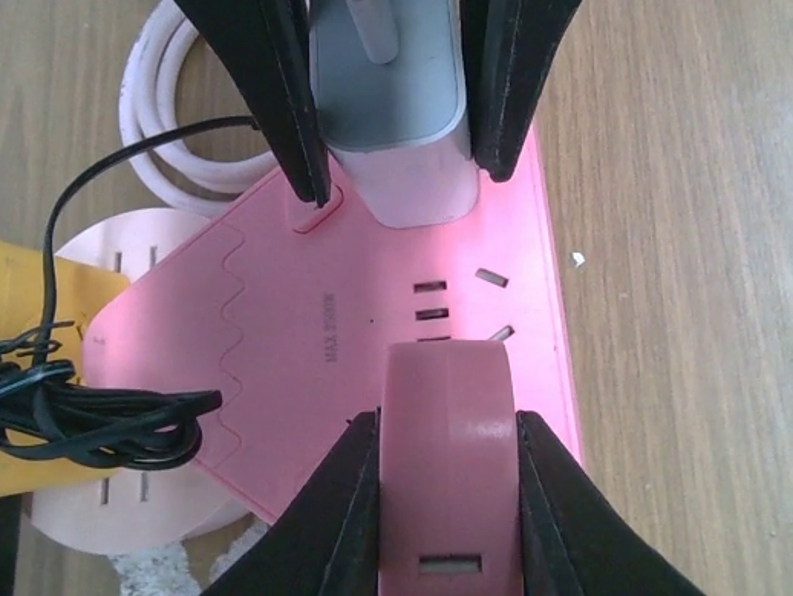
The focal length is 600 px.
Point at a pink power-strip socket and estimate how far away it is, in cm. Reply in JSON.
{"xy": [277, 311], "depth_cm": 13.9}
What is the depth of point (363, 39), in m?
0.100
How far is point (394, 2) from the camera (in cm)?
10.5
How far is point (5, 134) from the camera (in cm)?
25.1
